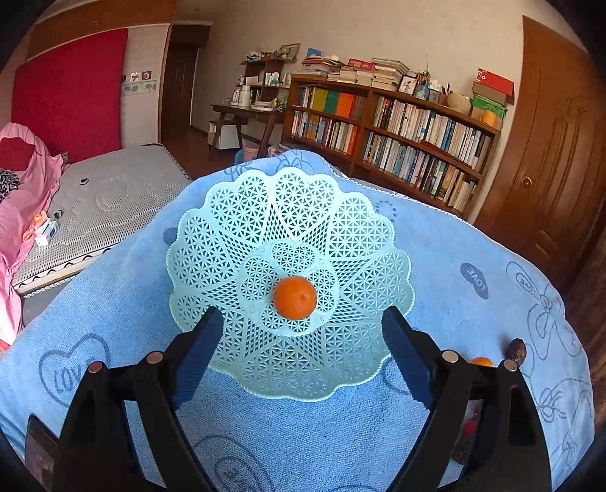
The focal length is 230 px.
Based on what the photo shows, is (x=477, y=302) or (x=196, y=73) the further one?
(x=196, y=73)

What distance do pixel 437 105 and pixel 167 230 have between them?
1.358 meters

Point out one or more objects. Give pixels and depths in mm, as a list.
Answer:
- basket (227,227): 232 mm

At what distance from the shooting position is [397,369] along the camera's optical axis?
0.189 meters

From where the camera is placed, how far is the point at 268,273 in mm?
236

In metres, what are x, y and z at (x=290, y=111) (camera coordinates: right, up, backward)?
(-0.087, 1.194, -1.792)

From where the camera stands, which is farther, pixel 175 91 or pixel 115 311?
pixel 175 91

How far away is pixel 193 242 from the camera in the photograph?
7.65 inches

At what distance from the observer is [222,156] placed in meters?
2.862

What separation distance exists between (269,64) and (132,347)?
2651 mm

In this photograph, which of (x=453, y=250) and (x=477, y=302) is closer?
(x=477, y=302)

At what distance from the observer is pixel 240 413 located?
0.462 ft

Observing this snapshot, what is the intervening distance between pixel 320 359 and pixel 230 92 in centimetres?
380.7

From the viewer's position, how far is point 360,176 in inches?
61.18

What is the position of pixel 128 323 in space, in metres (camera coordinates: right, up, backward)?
(-0.137, -0.060, -0.141)

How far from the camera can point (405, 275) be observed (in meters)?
0.200

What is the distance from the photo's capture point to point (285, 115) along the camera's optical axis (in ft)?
5.978

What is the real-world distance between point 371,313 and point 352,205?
4.47 inches
